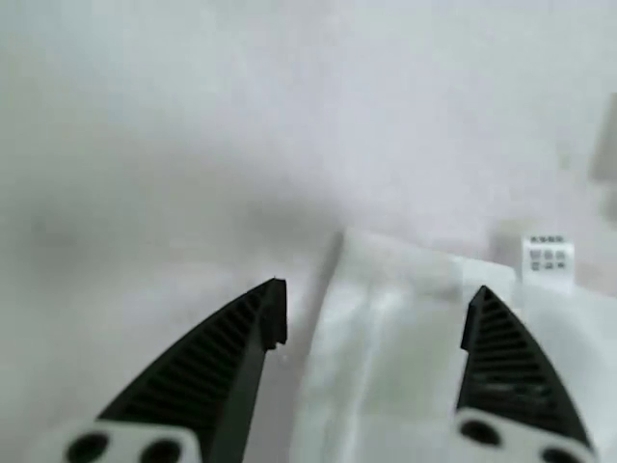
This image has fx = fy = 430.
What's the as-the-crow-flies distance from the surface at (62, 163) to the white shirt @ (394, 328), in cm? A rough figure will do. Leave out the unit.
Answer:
11
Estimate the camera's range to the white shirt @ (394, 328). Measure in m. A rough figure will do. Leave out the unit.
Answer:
0.14
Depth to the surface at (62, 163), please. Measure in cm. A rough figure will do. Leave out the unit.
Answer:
12
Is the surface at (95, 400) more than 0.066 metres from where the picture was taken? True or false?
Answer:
true
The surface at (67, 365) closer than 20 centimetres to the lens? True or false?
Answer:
true
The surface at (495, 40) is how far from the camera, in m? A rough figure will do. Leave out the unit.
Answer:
0.11
